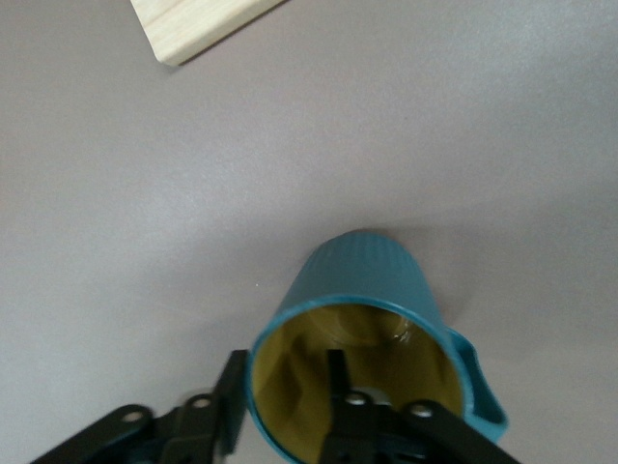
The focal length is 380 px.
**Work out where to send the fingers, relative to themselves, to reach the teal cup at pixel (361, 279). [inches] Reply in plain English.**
1.2 inches right, 1.7 inches up and 0.6 inches back in the hand's frame.

